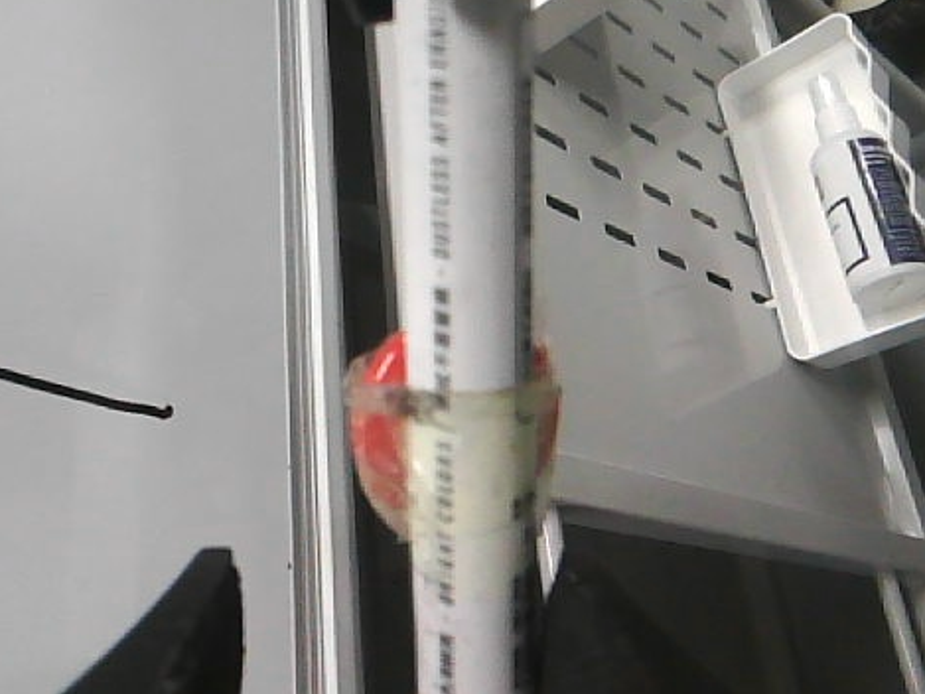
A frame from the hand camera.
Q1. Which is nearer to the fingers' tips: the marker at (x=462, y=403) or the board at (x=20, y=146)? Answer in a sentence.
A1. The marker sits closer.

